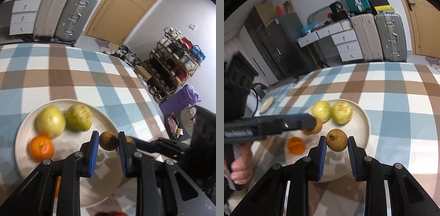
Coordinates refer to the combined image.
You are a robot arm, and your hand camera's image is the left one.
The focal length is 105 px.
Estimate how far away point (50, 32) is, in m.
1.040
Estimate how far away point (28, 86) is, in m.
0.212
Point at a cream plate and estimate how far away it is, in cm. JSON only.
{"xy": [25, 123], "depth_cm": 14.9}
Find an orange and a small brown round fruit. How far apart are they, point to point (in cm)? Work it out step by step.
Orange: at (41, 147), depth ≈ 13.4 cm
Small brown round fruit: at (108, 141), depth ≈ 12.4 cm
Offset in the image plane ≈ 11.0 cm
Depth offset = 13.4 − 12.4 = 1.0 cm
Distance = √(offset in the image plane² + depth offset²) = √(11.0² + 1.0²) = 11.0 cm
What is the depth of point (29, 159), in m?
0.133
